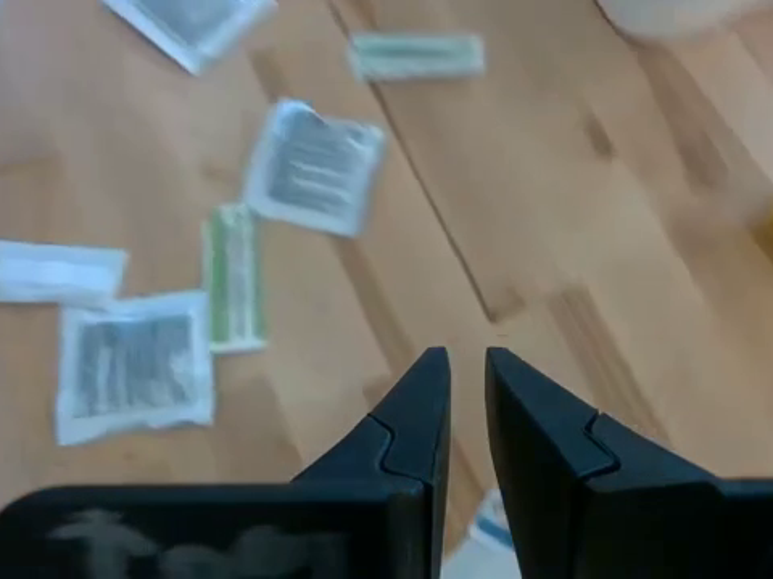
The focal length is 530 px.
A gripper closing on the white printed packet at pixel column 136, row 362 needs an opening of about 2.2 in.
